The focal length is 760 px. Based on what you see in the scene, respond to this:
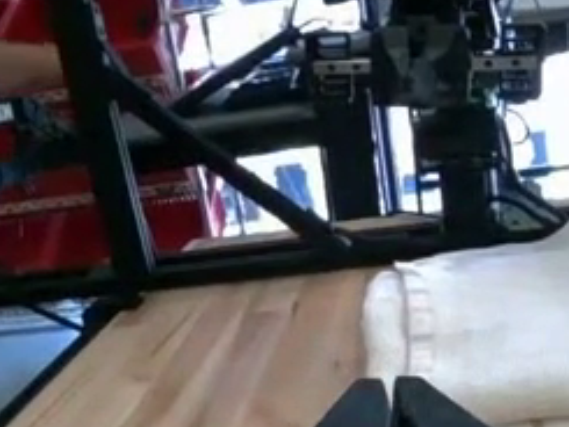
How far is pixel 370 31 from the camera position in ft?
1.965

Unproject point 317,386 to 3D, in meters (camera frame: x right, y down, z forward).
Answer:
(0.023, 0.121, 0.514)

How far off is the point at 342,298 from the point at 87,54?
34.8 centimetres

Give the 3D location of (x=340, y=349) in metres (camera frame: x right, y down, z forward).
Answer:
(0.043, 0.104, 0.567)

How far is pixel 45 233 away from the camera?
273.2cm

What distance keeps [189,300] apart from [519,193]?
1.152 feet

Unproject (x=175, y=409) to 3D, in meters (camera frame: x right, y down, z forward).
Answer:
(-0.076, 0.137, 0.517)

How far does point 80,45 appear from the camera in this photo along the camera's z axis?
2.489 feet

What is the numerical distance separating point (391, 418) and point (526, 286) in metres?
0.412

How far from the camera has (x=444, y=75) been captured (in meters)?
0.567

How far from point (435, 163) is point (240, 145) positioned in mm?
540

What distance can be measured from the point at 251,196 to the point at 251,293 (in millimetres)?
122

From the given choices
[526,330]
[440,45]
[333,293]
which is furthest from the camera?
[333,293]

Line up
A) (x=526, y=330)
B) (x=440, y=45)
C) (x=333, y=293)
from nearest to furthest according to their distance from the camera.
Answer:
(x=526, y=330) < (x=440, y=45) < (x=333, y=293)

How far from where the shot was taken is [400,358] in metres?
0.432

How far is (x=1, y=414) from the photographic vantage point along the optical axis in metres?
0.561

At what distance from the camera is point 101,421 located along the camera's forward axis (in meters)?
0.521

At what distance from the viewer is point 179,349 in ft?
2.049

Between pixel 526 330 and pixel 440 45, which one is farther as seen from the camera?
pixel 440 45

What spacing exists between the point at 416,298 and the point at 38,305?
53.6cm

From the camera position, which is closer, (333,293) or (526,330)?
(526,330)

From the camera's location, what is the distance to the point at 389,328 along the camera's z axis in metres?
0.472
